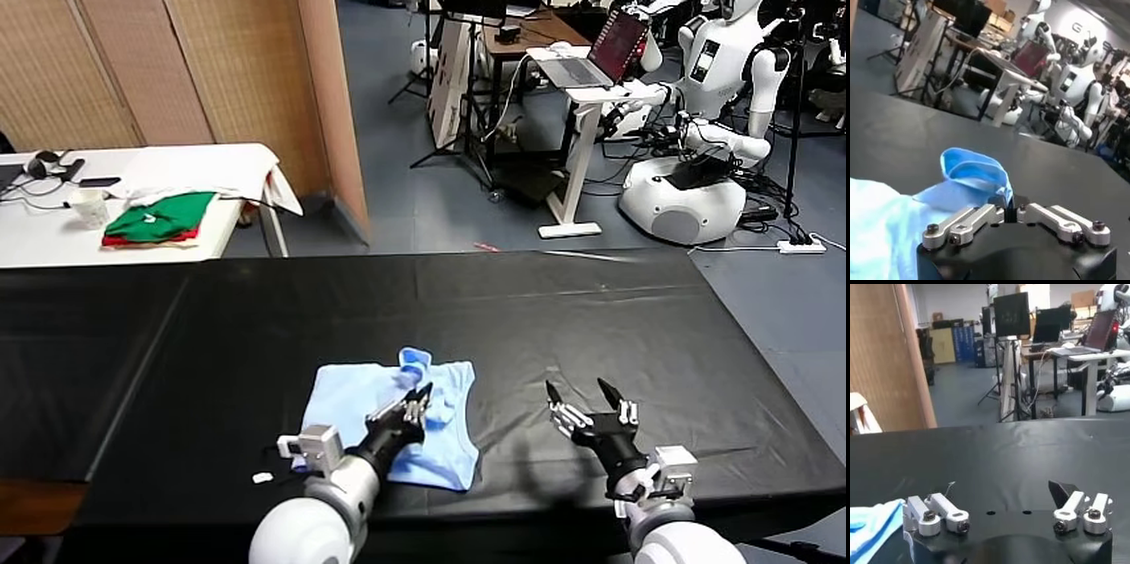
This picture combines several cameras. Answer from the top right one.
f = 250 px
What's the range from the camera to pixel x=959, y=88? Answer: 365 centimetres
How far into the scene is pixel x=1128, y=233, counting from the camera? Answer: 51 centimetres
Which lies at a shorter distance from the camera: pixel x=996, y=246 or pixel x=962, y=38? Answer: Pixel x=996, y=246
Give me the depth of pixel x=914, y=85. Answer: 250 centimetres
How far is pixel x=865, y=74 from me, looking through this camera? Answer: 266 centimetres
